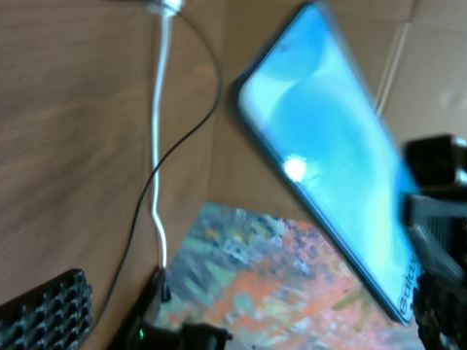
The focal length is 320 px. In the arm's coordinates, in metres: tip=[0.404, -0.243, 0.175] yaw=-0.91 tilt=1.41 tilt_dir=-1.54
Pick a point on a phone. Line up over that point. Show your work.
Phone: pixel (304, 103)
Going straight down, the gripper lands: left of the image
Gap right in the image: about 0.070 m
Gap up in the image: about 0.005 m
Image right, in the arm's axes = (cos(yaw), sin(yaw)) = (cos(-0.91), sin(-0.91)) = (0.614, -0.790)
Image up, in the arm's axes = (-sin(yaw), cos(yaw)) = (0.790, 0.614)
Move = gap right * image right + gap up * image up = 0.070 * (0.614, -0.790) + 0.005 * (0.790, 0.614) = (0.047, -0.052) m
New position = tip + move = (0.404, -0.243) + (0.047, -0.052) = (0.451, -0.295) m
Length of the move = sqrt(0.047^2 + (-0.052)^2) = 0.070 m
Already lined up (within 0.02 m)? 0.070 >= 0.02, so no
